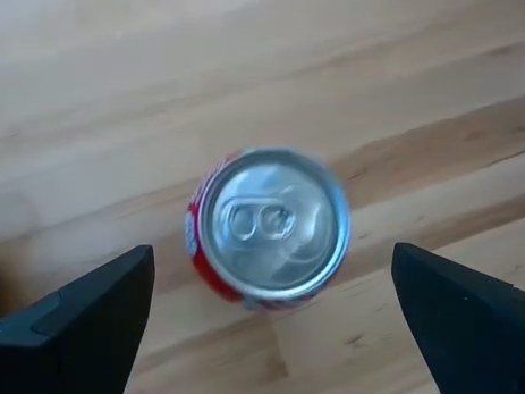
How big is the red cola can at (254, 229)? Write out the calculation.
Actual size ≈ 6.1 cm
Endpoints: (185, 229), (349, 229)
Size in pixels = 349 - 185 = 164 px
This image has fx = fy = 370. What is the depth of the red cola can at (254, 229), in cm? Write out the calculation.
Distance = focal length · actual size / size in pixels = 370 · 6.1 / 164 = 13.8 cm
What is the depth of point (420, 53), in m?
0.287
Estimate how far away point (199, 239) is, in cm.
13.2
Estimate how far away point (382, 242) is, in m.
0.259
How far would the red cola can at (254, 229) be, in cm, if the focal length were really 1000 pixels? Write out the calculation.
Distance = focal length · actual size / size in pixels = 1000 · 6.1 / 164 = 37.2 cm
